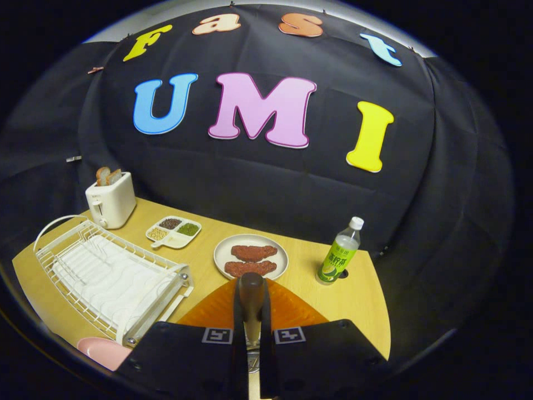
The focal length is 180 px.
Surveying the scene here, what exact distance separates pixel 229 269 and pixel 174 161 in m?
0.50

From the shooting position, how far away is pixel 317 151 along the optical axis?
1.899 ft

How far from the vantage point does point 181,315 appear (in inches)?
10.08

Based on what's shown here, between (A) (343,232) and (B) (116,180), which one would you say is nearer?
(A) (343,232)

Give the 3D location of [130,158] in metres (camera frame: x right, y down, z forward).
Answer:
(-0.608, -0.228, 0.632)

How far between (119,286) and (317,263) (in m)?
0.53

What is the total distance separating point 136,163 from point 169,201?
0.852ft

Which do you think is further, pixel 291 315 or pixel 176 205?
pixel 176 205

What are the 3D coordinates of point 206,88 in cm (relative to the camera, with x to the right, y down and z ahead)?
(-20.1, -45.8, 50.4)

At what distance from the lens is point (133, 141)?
0.60 m

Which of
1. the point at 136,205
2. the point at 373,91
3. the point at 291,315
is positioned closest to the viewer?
the point at 291,315

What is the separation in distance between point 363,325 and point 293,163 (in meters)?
0.58

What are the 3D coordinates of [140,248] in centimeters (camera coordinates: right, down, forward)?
(-27.7, 12.1, 31.9)

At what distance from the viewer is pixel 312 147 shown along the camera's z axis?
0.57 m

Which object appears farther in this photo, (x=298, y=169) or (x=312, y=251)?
(x=298, y=169)

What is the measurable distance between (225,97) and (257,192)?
0.41 metres

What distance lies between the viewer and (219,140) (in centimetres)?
58.1

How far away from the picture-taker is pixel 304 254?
0.51 m

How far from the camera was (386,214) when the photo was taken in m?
0.66

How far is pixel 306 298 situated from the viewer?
0.35m

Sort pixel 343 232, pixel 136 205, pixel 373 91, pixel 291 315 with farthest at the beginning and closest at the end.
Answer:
pixel 136 205 → pixel 373 91 → pixel 343 232 → pixel 291 315

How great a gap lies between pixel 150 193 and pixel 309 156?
68.4 centimetres

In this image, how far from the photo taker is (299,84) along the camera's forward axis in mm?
486
